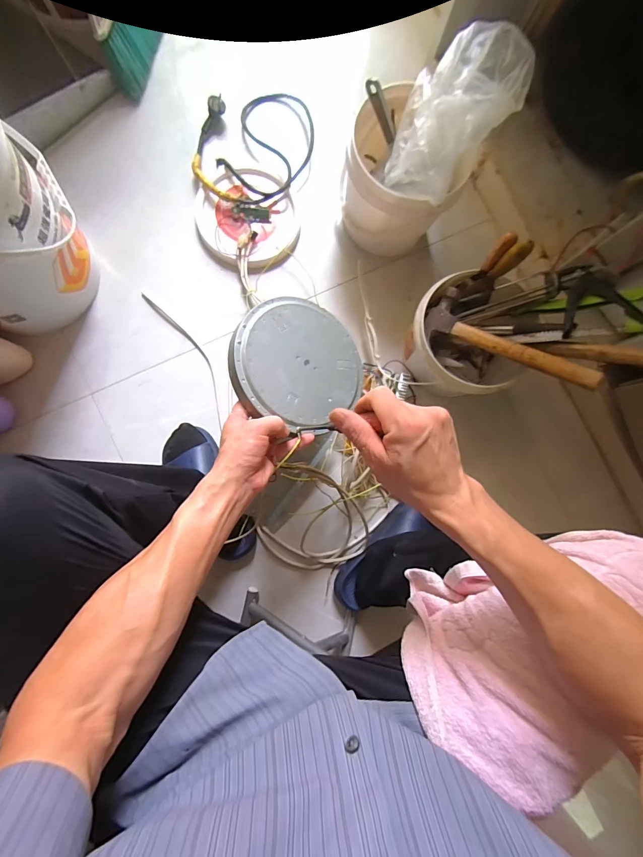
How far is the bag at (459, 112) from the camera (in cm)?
62.5
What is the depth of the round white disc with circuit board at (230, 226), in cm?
79.7
